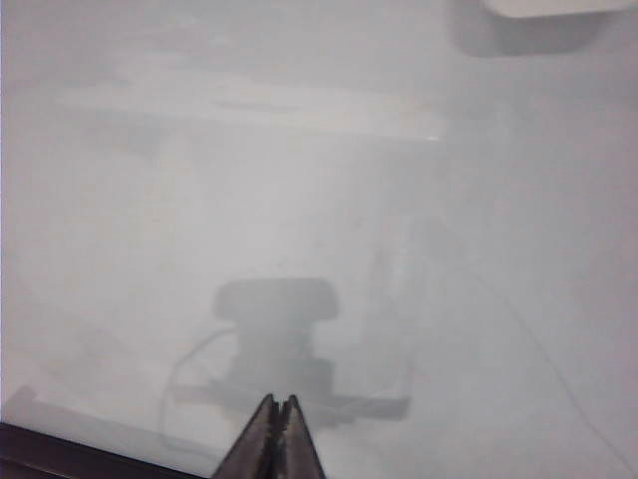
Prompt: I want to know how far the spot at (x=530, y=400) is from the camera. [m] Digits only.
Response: 0.246

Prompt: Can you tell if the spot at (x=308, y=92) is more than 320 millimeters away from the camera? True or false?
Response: False.

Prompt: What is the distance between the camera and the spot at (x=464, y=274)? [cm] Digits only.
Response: 21.9

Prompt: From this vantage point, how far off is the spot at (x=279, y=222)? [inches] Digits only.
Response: 8.8

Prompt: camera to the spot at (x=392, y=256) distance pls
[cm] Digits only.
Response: 22.2

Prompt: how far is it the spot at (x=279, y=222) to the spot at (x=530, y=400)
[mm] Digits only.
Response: 166

